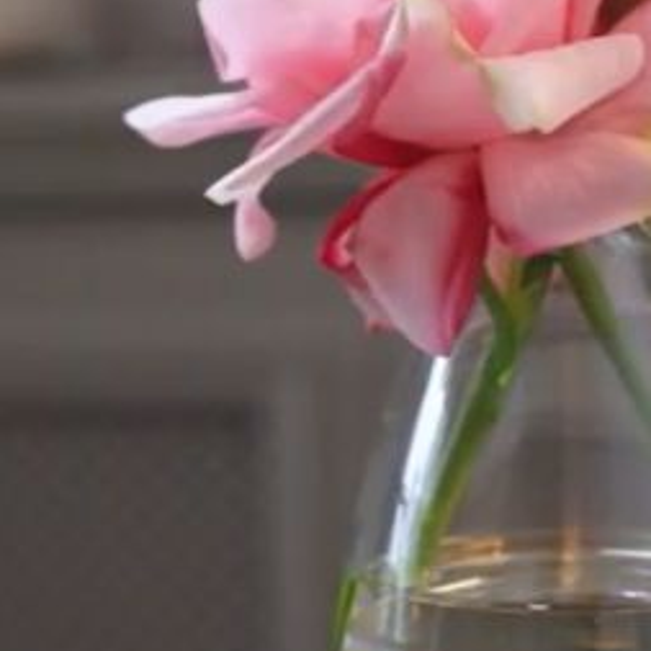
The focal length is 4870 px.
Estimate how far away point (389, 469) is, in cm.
97.4
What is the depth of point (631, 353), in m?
0.953
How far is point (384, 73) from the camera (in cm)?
91.5
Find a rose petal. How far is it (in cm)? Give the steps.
Position in the image: (420, 248)
Endpoints: (405, 335), (436, 155)
Size in pixels = √((436 - 405)² + (335 - 155)²) = 183 px
Real size ≈ 3.5 cm
Distance = focal length × real size / size in pixels = 4870 × 3.5 / 183 = 93.1 cm
